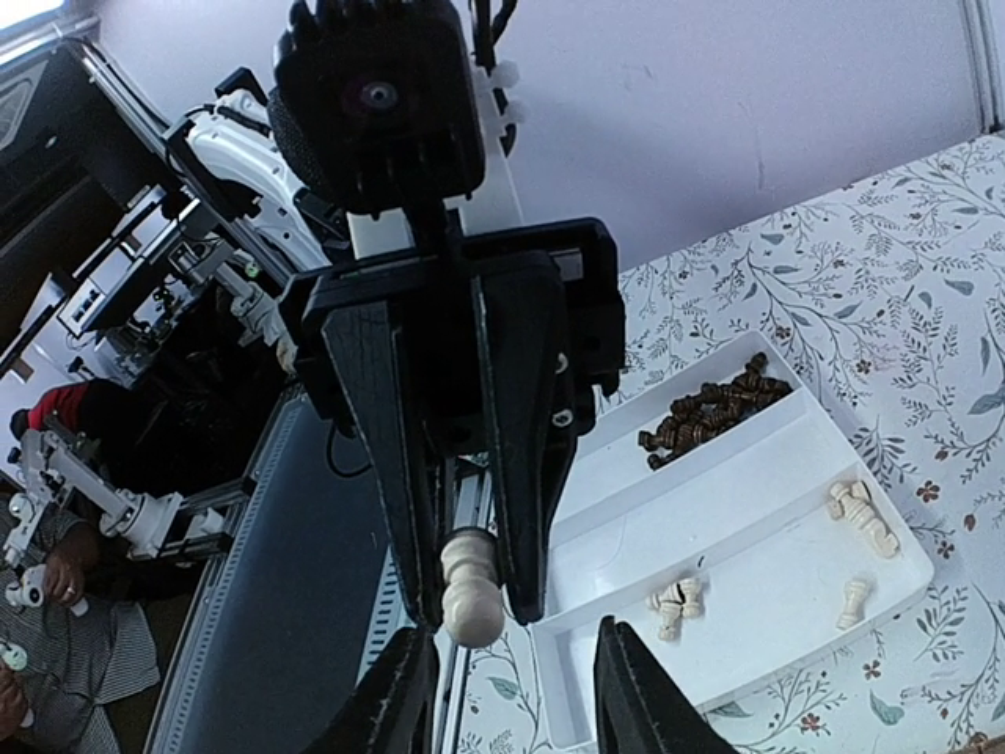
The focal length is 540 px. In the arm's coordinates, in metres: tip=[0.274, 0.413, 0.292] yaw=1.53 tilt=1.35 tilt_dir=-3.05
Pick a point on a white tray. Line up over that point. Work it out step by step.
White tray: pixel (734, 517)
Where the gripper would land: (511, 647)
Gap right in the image ~ 0.033 m
Gap up in the image ~ 0.171 m
Image right, in the arm's axes = (cos(yaw), sin(yaw)) = (cos(1.53), sin(1.53)) = (0.041, 0.999)
Image up, in the arm's axes = (-sin(yaw), cos(yaw)) = (-0.999, 0.041)
Move = gap right * image right + gap up * image up = 0.033 * (0.041, 0.999) + 0.171 * (-0.999, 0.041) = (-0.169, 0.040) m
Goal = tip + move = (0.274, 0.413) + (-0.169, 0.040) = (0.105, 0.453) m
Distance to move = sqrt((-0.169)**2 + 0.040**2) = 0.174 m
Lined up before moving (within 0.02 m)? 0.174 >= 0.02, so no
